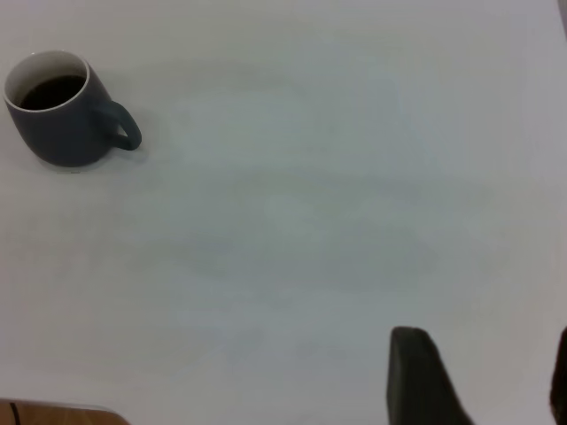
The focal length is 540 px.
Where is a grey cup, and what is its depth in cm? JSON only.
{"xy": [62, 124], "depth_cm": 51.5}
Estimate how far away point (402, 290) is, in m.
0.506
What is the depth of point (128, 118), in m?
0.539
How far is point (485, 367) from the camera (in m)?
0.471
